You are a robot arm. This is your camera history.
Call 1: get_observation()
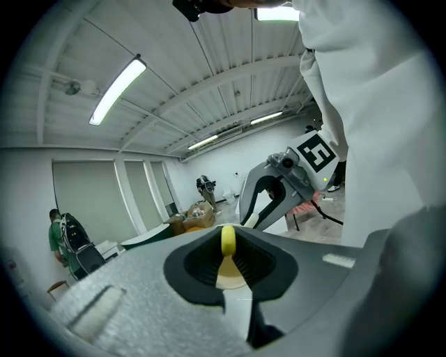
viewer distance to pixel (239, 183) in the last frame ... 4.72 meters.
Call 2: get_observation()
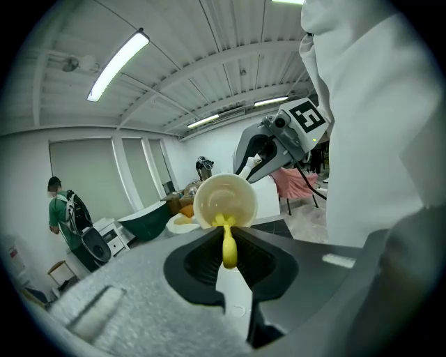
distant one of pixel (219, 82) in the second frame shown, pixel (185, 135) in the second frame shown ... Pixel (185, 135) in the second frame shown.
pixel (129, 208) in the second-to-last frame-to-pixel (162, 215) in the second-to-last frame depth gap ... 0.98 meters.
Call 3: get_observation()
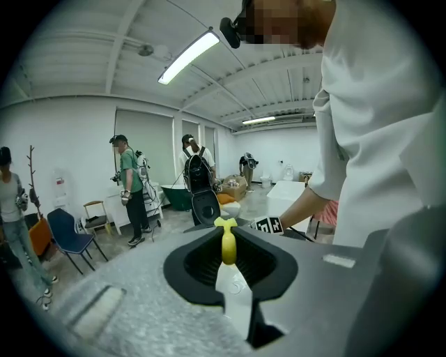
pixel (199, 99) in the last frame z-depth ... 2.23 meters.
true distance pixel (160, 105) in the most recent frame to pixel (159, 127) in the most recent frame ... 0.61 meters.
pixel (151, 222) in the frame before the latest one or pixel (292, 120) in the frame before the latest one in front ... Pixel (292, 120) in the frame before the latest one.
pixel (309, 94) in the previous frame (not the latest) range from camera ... 2.58 meters.
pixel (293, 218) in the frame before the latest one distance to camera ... 1.51 meters.
